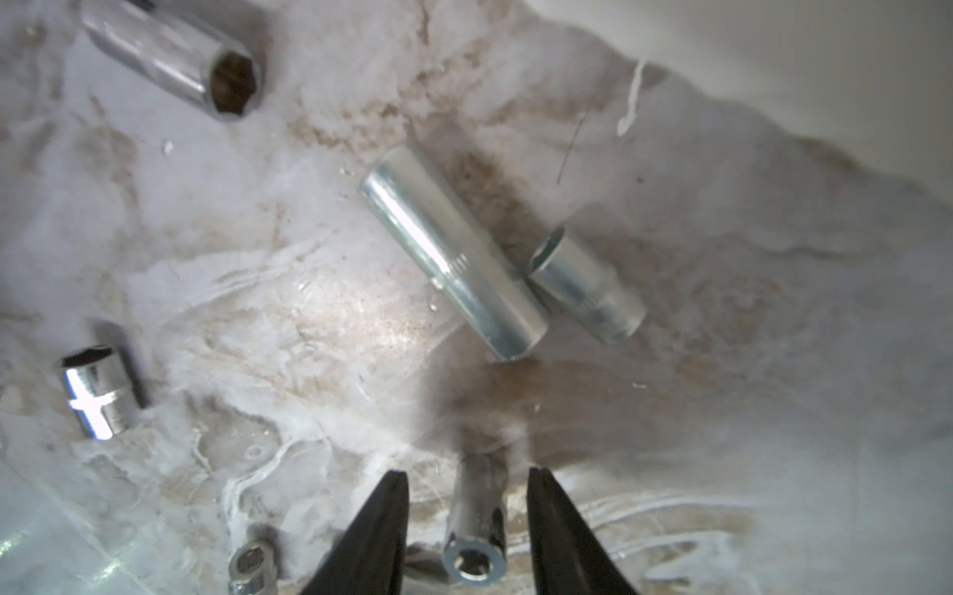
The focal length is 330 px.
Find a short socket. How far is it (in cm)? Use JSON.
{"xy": [97, 385], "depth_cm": 10.0}
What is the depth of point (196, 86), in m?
0.065
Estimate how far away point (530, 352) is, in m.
0.091
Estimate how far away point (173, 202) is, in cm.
8.8
